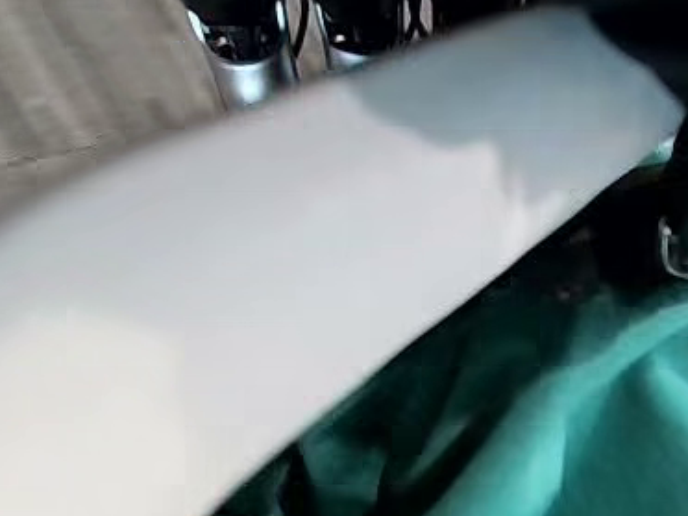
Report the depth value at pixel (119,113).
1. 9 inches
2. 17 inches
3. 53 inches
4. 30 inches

4

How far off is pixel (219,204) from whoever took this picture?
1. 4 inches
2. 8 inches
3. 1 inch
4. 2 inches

4

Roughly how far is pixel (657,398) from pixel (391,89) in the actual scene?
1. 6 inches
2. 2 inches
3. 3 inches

3

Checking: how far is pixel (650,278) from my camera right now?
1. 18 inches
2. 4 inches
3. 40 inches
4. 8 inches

2

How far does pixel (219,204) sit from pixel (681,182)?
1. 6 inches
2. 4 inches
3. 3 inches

3

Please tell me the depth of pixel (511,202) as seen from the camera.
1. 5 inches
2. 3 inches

2

